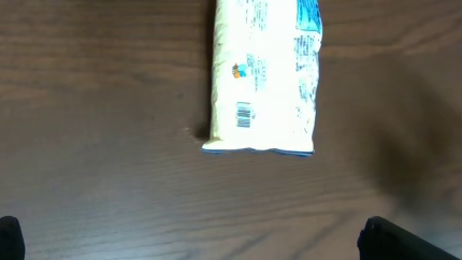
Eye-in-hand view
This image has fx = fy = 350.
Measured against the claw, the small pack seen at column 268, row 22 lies right.
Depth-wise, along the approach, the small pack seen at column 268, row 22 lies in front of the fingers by 28.6 cm.
